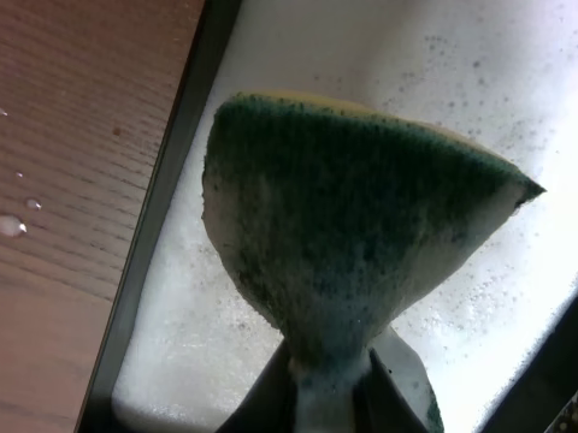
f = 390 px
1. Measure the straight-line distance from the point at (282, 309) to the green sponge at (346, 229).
2.1 centimeters.
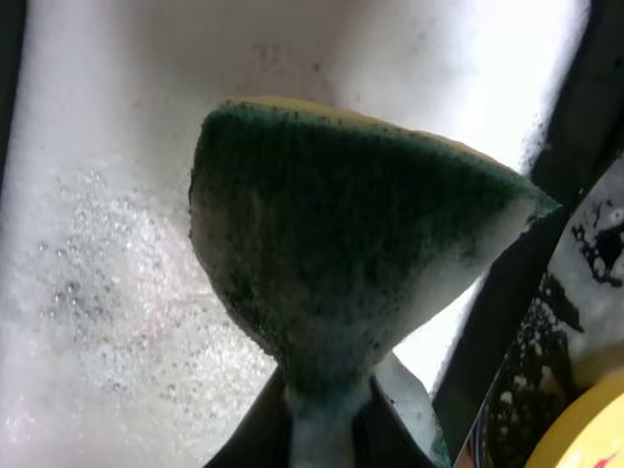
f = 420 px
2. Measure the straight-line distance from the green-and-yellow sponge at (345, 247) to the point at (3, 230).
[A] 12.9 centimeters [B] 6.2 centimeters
[A]
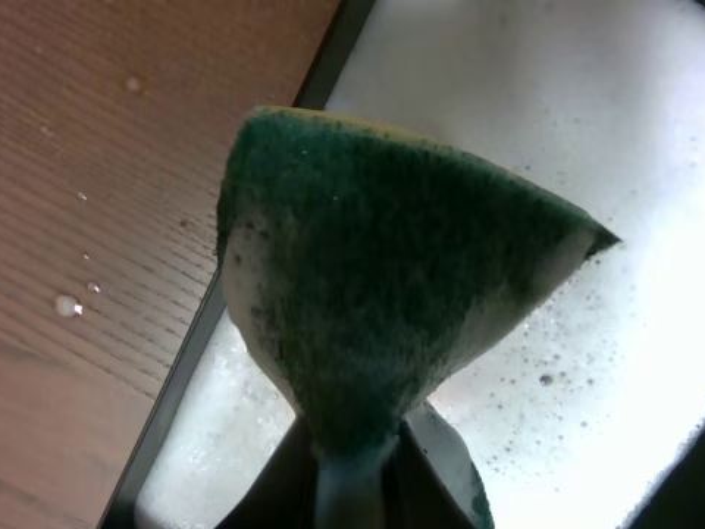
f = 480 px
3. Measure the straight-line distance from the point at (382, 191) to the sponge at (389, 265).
1.1 centimeters.
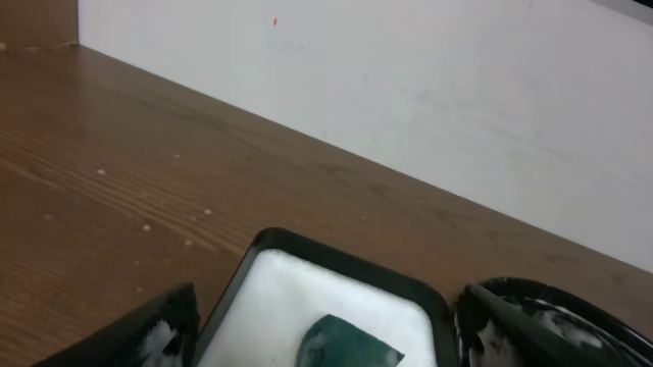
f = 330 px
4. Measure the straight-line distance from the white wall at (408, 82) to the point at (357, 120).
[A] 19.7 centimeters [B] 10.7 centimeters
[B]
